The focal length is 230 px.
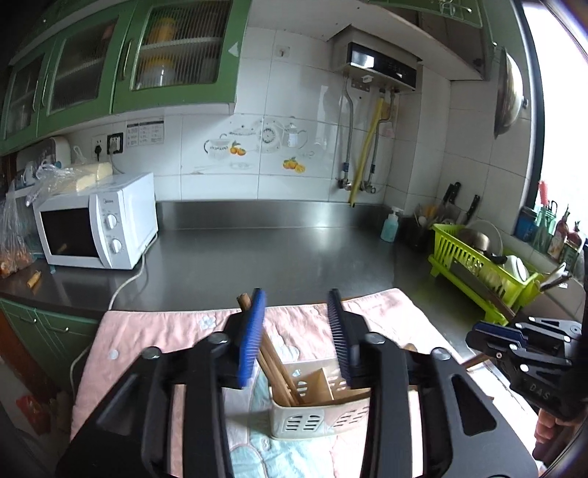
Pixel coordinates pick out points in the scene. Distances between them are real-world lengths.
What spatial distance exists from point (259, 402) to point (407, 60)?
1.190 m

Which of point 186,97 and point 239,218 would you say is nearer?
point 186,97

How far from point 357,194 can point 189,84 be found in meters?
0.864

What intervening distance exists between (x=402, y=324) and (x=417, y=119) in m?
0.878

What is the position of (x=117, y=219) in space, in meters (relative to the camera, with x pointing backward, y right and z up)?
(-0.472, -0.486, 0.050)

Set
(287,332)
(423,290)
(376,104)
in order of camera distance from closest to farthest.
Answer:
(287,332) < (423,290) < (376,104)

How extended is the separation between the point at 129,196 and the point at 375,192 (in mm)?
1014

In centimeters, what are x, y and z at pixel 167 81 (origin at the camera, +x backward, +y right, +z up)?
(-49.4, -40.2, 48.8)

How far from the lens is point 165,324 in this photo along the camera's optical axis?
0.397 m

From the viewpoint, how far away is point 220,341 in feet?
0.256

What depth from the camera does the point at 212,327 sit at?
421 mm

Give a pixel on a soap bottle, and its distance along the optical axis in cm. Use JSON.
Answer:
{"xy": [390, 224], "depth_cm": 96.7}

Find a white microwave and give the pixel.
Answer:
(99, 221)

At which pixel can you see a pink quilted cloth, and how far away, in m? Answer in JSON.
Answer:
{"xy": [157, 331], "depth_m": 0.375}

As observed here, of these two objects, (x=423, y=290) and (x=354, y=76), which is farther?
(x=354, y=76)

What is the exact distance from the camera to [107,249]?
0.490 m

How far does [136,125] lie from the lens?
0.653m

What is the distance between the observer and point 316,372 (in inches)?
9.34

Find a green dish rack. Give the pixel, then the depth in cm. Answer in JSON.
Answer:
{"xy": [477, 268], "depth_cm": 53.6}

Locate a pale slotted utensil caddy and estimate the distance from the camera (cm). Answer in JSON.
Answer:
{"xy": [315, 415], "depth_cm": 18.6}

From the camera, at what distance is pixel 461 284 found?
1.943 feet

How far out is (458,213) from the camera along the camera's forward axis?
2.896 ft
